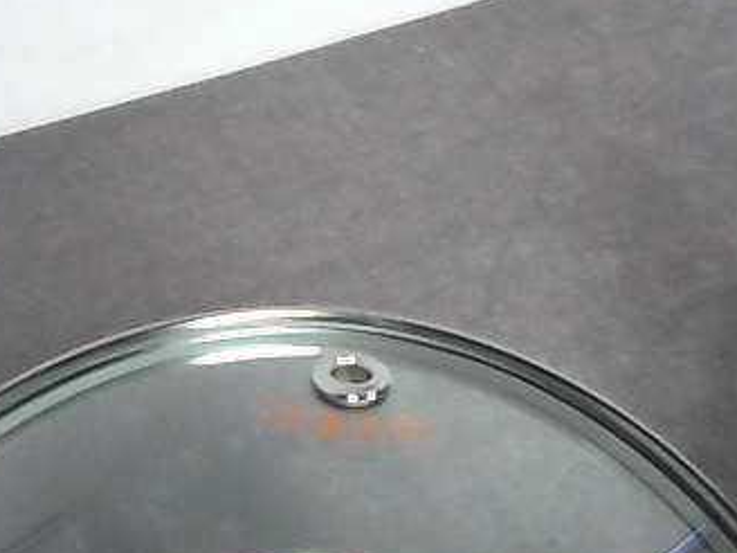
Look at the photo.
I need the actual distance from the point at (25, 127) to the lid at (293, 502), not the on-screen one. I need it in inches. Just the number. 16.0
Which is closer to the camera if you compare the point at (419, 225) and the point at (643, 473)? point at (643, 473)
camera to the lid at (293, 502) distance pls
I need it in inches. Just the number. 6.5
